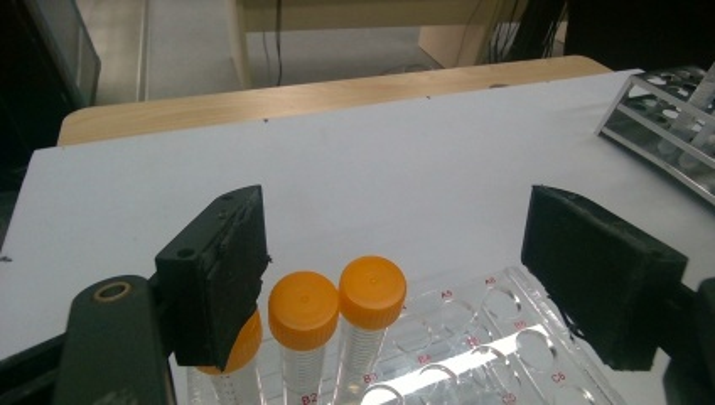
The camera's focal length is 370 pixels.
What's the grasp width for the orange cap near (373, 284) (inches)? 0.8 in
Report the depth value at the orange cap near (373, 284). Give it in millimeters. 111 mm
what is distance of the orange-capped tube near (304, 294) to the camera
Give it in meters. 0.106 m
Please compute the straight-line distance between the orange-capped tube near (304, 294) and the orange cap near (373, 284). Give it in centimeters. 2.1 cm
